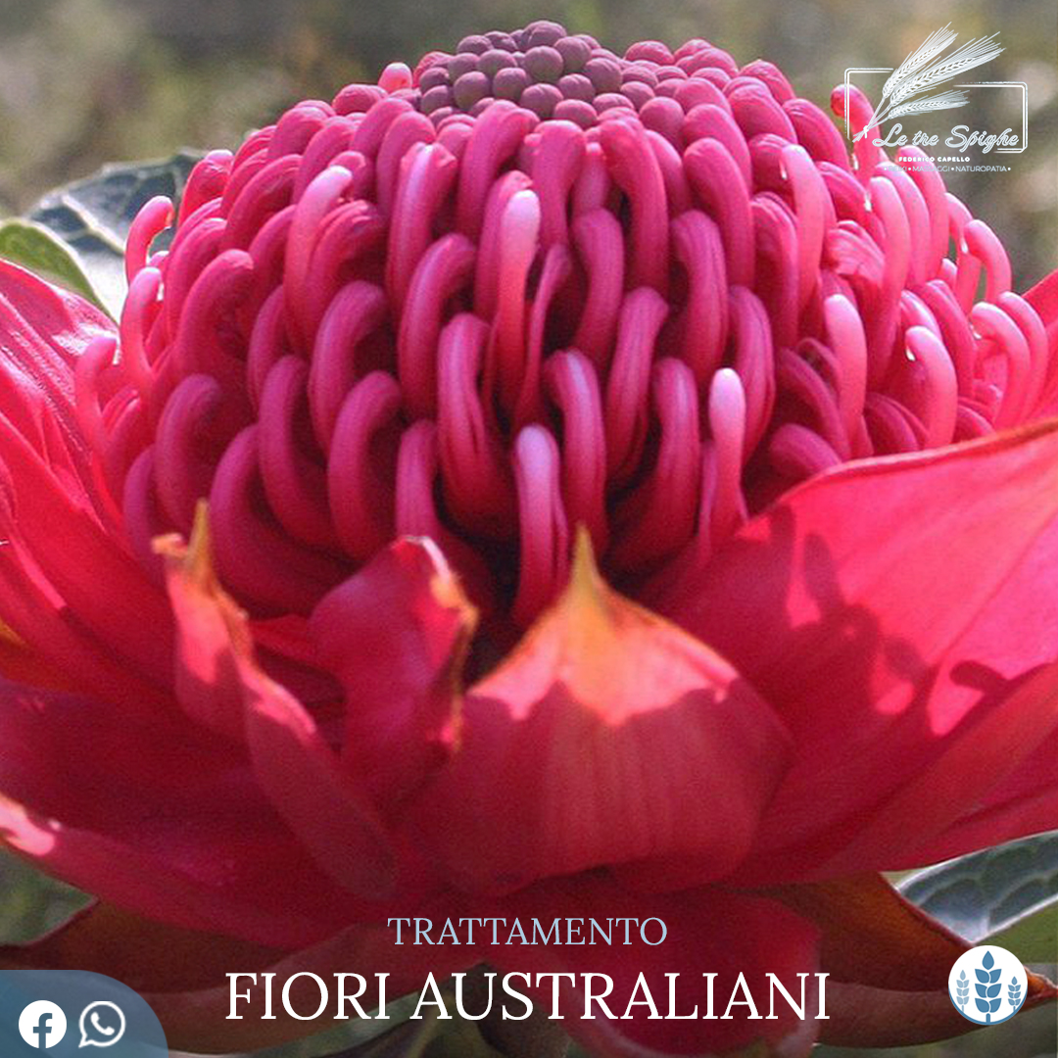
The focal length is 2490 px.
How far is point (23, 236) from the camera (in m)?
0.316
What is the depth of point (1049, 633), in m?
0.225
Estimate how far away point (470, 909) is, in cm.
23.1
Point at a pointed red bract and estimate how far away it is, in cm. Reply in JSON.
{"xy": [605, 753], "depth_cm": 20.8}
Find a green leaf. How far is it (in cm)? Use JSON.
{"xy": [109, 218], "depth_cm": 33.1}
